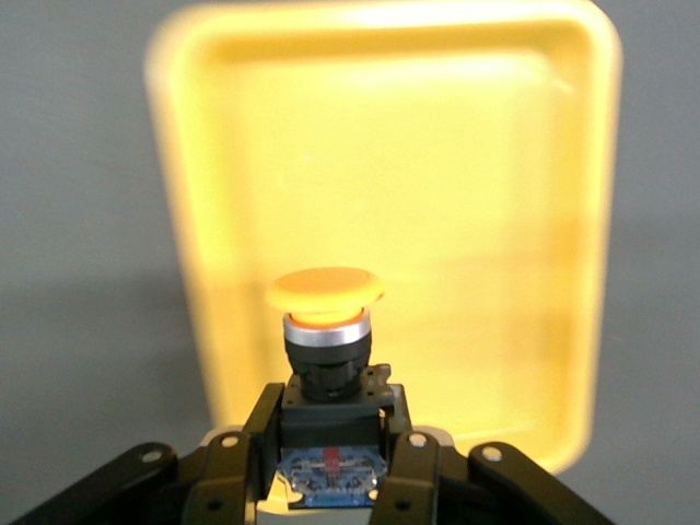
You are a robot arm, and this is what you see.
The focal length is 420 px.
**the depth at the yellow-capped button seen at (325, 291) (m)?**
0.145 m

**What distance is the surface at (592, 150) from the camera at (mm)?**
274 mm

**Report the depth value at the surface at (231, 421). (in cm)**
29.7 cm

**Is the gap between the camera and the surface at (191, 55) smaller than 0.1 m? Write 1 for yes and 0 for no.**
0

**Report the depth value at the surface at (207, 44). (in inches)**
9.0 in

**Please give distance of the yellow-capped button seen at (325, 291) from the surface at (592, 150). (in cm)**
22.6 cm

